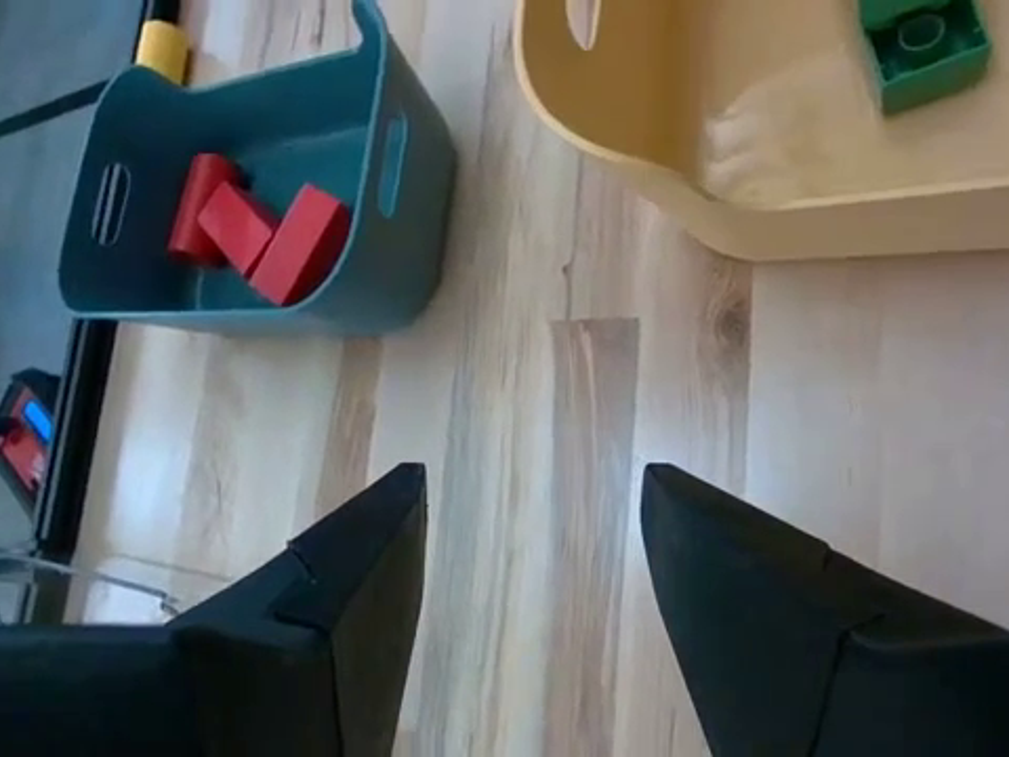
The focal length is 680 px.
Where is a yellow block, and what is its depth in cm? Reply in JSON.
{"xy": [165, 49], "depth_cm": 45.8}
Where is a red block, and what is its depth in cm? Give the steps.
Position in the image: (236, 219)
Edges: (220, 245), (260, 205)
Apparent span = √((260 - 220)² + (245 - 205)²) = 57 px
Actual span ≈ 3.1 cm
Distance from the camera = focal length · actual span / apparent span = 680 · 3.1 / 57 = 37.0 cm
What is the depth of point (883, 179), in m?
0.24
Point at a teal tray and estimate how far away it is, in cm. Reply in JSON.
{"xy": [328, 123], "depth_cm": 37.9}
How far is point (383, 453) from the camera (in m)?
0.33
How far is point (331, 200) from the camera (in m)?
0.34
